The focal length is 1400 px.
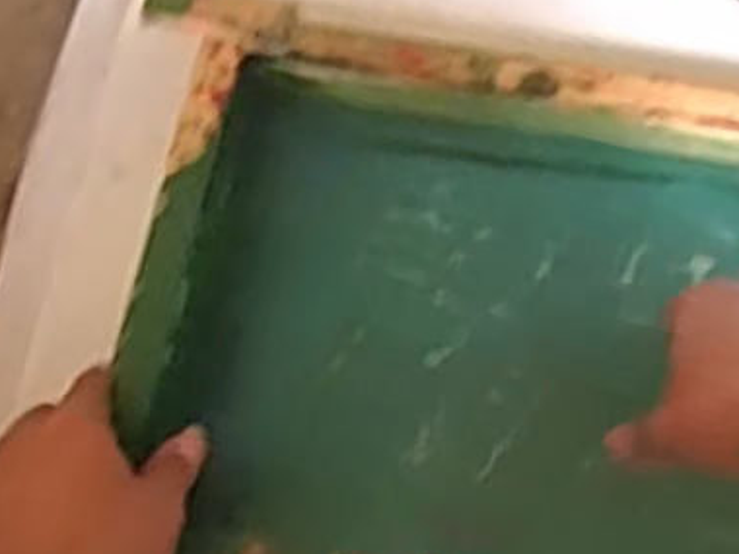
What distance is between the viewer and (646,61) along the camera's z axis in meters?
0.76

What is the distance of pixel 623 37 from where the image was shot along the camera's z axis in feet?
2.54

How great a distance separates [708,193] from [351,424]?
0.23m

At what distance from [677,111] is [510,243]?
114 millimetres

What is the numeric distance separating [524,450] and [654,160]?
17.6 centimetres

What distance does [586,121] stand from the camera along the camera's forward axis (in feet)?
2.42

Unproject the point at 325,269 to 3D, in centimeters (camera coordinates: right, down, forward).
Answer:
(-2.1, -0.4, 72.9)

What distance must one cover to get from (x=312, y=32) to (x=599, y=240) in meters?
0.18

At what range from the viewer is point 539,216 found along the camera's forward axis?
73.7 centimetres

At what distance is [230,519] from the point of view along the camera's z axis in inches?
27.11

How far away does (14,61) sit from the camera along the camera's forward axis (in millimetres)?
882

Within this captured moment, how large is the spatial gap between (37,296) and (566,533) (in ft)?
0.99

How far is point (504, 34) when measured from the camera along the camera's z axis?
772mm

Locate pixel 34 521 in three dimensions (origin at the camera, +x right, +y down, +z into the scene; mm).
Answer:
(-131, 97, 567)

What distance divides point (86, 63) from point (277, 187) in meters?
0.14

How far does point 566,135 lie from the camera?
2.429 ft

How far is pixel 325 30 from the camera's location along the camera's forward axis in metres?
0.74

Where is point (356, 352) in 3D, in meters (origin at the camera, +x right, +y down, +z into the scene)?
(-0.006, 0.038, 0.711)
